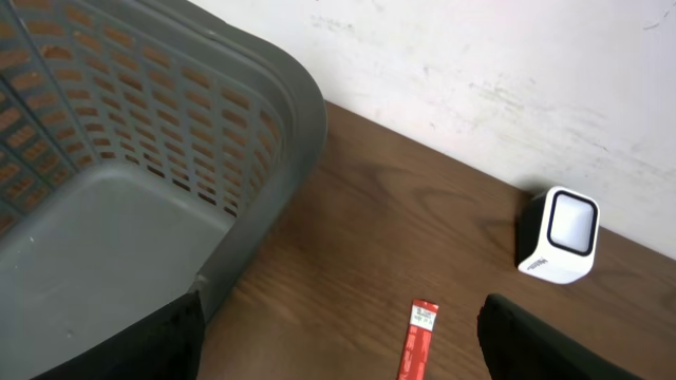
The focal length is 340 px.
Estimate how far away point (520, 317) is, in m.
0.077
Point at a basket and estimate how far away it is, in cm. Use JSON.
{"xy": [163, 112], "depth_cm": 32.4}
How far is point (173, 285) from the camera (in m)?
0.385
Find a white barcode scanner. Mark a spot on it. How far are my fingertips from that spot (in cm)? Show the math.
Where the fingertips would meet: at (337, 311), depth ≈ 9.5 cm
White barcode scanner: at (557, 226), depth ≈ 48.5 cm
Forward = object depth - fingertip depth = 48.5 - 9.5 = 39.0 cm
Right of the fingertips ≈ 30.8 cm
Down from the fingertips ≈ 1.8 cm
Distance = √(forward² + right² + down²) = √(39.0² + 30.8² + 1.8²) = 49.7 cm
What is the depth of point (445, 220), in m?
0.535
